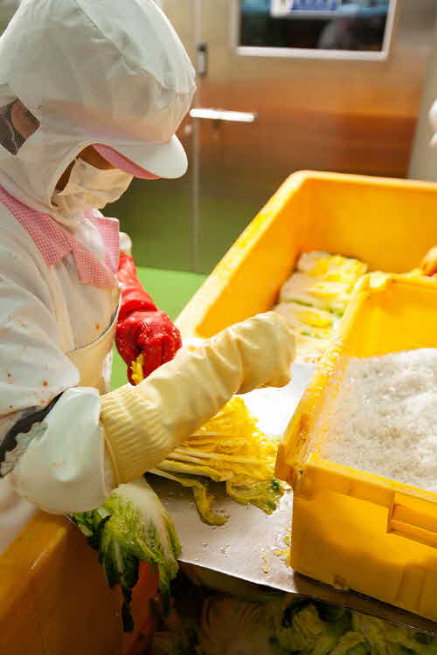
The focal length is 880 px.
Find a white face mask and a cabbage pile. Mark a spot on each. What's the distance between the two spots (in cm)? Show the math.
White face mask: at (89, 189), depth ~ 126.4 cm
Cabbage pile: at (226, 461), depth ~ 134.1 cm
Offset across the image ~ 45.0 cm
Depth offset = 134.1 - 126.4 = 7.7 cm
Total distance = sqrt(offset across the image**2 + depth offset**2) = sqrt(45.0**2 + 7.7**2) = 45.7 cm
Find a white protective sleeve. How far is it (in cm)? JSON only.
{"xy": [65, 457], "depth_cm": 107.3}
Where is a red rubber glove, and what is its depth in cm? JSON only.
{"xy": [142, 324], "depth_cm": 149.2}
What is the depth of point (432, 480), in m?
1.226
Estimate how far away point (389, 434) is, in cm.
133.1
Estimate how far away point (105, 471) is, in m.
1.115
